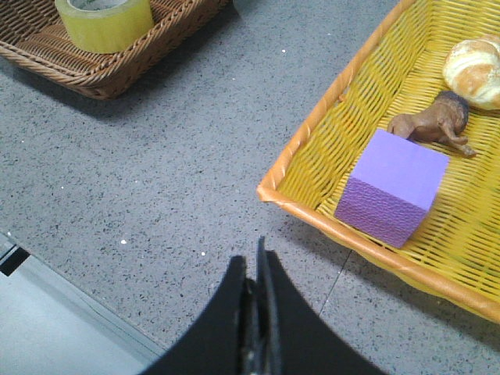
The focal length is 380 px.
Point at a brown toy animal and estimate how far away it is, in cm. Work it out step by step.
Position in the image: (440, 124)
Edges: (431, 141), (446, 91)
Span in the image = √((446 − 431)² + (141 − 91)²) = 52 px
Physical span ≈ 5.6 cm
Depth = focal length × physical span / span in the image = 380 × 5.6 / 52 = 40.9 cm
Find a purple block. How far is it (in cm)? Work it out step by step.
Position in the image: (396, 176)
Edges: (372, 235), (410, 142)
Span in the image = √((410 − 372)² + (235 − 142)²) = 100 px
Physical span ≈ 8.1 cm
Depth = focal length × physical span / span in the image = 380 × 8.1 / 100 = 30.8 cm
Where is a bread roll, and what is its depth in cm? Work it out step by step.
Position in the image: (471, 69)
Edges: (471, 40), (471, 105)
Span in the image = 105 − 40 = 65 px
Physical span ≈ 6.8 cm
Depth = focal length × physical span / span in the image = 380 × 6.8 / 65 = 39.8 cm
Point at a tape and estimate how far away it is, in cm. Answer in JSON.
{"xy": [101, 26], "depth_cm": 46.0}
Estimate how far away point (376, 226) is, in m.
0.311
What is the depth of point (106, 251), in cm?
34.1
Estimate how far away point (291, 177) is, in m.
0.308
